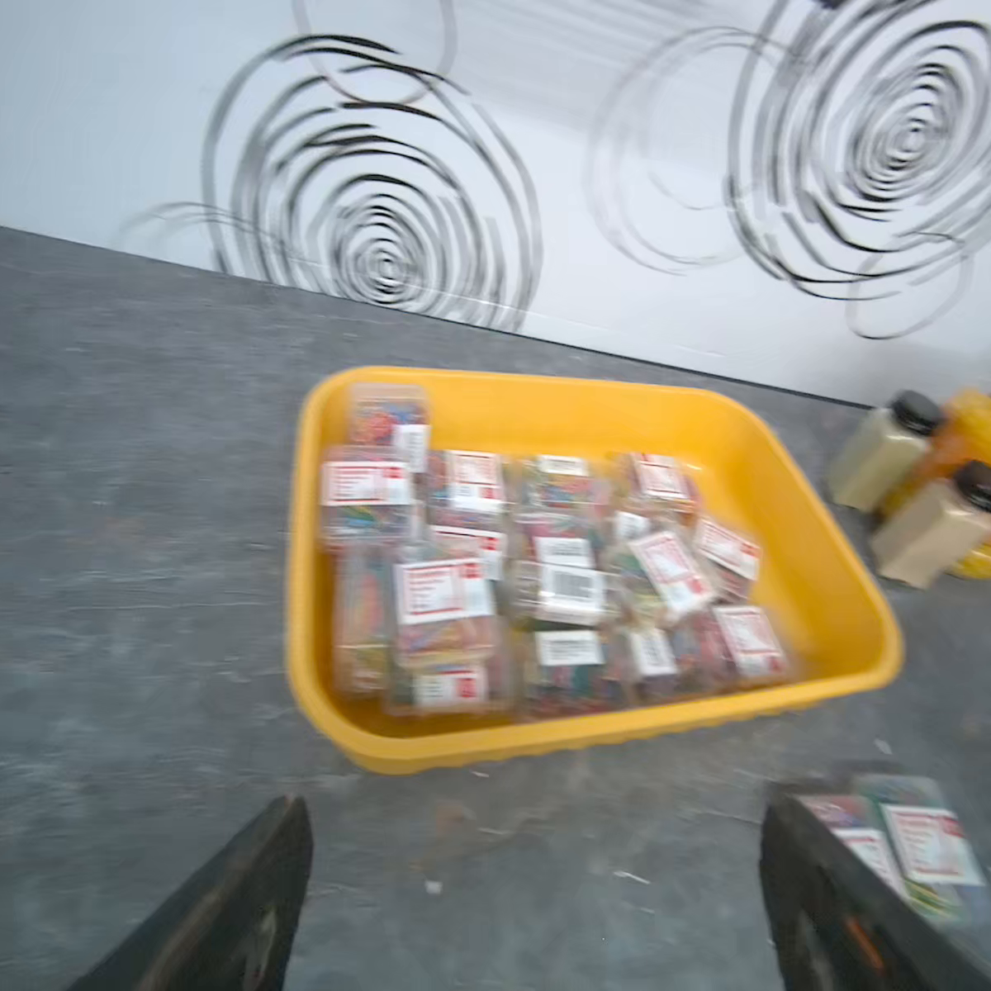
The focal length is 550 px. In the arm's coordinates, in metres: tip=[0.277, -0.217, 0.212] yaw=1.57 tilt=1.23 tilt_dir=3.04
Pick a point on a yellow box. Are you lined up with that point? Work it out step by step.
Yellow box: at (517, 414)
Where the gripper would land if lowered straight down: (407, 956)
Gap right in the picture ≈ 0.032 m
Gap up in the picture ≈ 0.307 m
Picture right, in the arm's axes = (cos(yaw), sin(yaw)) = (cos(1.57), sin(1.57)) = (0.001, 1.000)
Picture up, in the arm's axes = (-sin(yaw), cos(yaw)) = (-1.000, 0.001)
Move = gap right * picture right + gap up * picture up = 0.032 * (0.001, 1.000) + 0.307 * (-1.000, 0.001) = (-0.307, 0.032) m
Goal = tip + move = (0.277, -0.217) + (-0.307, 0.032) = (-0.030, -0.185) m
Distance to move = sqrt((-0.307)^2 + 0.032^2) = 0.309 m
Lined up (within 0.02 m)? 0.309 >= 0.02, so no
